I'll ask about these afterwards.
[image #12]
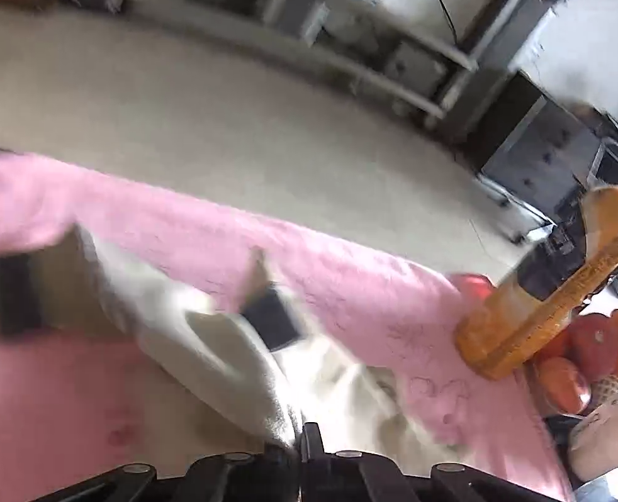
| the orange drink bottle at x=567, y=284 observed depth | 0.45 meters. |
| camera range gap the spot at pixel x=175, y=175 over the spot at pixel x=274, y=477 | 1.15 meters. |
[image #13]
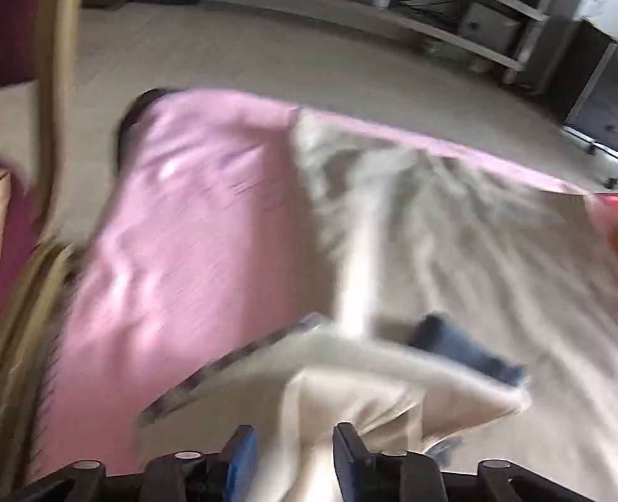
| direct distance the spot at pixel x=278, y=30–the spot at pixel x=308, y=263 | 2.02 meters. |
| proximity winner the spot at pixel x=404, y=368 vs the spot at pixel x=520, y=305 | The spot at pixel x=404, y=368. |
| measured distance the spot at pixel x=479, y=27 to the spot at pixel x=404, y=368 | 2.45 meters. |
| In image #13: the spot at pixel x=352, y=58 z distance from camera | 1.97 meters. |
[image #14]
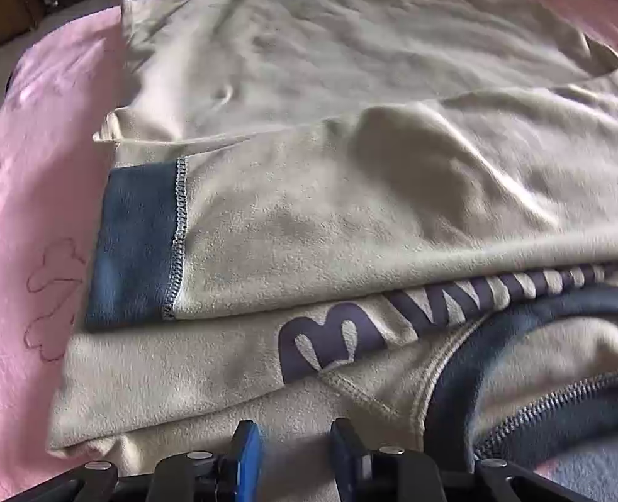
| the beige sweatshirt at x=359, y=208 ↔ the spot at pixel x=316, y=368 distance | 0.08 meters. |
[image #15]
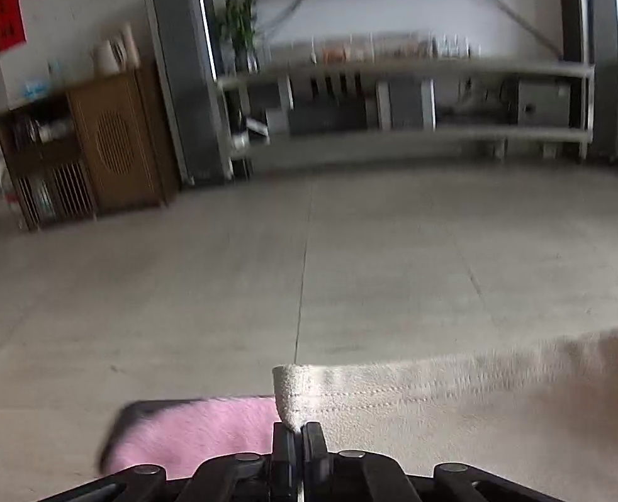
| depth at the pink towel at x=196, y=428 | 0.34 meters. |
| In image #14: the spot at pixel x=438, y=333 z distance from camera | 0.18 meters. |
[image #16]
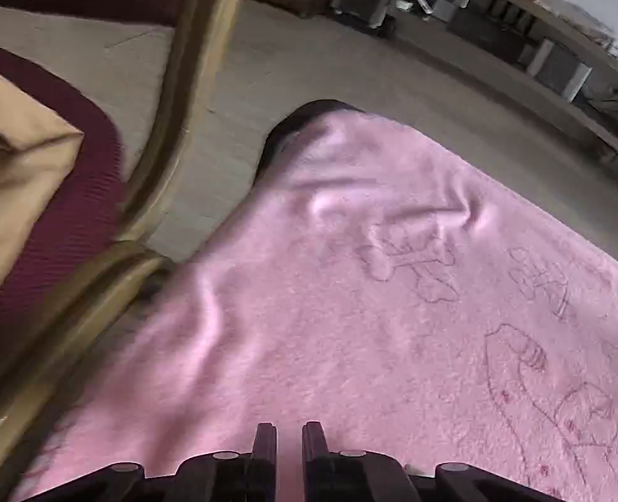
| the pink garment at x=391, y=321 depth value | 0.27 meters. |
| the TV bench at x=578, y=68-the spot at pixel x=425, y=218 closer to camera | The spot at pixel x=425, y=218. |
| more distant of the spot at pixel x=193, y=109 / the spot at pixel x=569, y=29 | The spot at pixel x=569, y=29. |
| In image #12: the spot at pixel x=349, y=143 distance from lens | 1.88 meters. |
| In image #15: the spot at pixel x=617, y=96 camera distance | 1.88 meters. |
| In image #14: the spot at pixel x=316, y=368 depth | 0.17 meters. |
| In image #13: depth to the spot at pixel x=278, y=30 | 2.05 meters. |
